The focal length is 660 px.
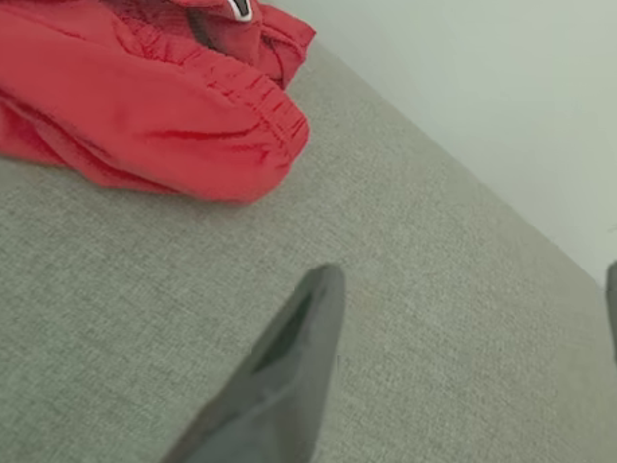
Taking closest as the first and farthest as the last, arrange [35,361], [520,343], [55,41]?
[35,361], [55,41], [520,343]

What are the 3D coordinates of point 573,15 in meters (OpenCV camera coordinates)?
(0.228, -0.190, 0.543)

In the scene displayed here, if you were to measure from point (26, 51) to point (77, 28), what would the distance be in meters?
0.033

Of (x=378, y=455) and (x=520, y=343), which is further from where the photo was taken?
(x=520, y=343)

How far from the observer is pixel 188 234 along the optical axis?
25.9cm

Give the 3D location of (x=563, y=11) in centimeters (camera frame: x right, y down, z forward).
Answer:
(21.9, -19.2, 54.4)

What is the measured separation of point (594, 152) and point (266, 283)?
448 millimetres

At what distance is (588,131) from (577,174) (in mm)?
45

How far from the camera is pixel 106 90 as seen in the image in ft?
0.776

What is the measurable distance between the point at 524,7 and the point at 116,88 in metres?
0.426

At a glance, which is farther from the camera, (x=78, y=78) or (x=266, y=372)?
(x=78, y=78)

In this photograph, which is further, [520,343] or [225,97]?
[520,343]

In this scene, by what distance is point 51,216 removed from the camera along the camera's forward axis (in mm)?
235

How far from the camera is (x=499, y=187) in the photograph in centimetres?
63.9

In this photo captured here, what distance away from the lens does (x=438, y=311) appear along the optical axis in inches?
12.24

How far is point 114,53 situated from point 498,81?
16.82 inches

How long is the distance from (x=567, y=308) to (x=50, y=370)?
0.309 metres

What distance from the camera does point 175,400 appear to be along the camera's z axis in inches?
8.44

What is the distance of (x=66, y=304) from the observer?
0.714 feet

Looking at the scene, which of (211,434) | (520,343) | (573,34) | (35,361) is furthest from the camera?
(573,34)

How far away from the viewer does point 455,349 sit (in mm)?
298

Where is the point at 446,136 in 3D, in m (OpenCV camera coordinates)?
(0.134, -0.092, 0.628)

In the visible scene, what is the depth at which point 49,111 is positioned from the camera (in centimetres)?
22.8
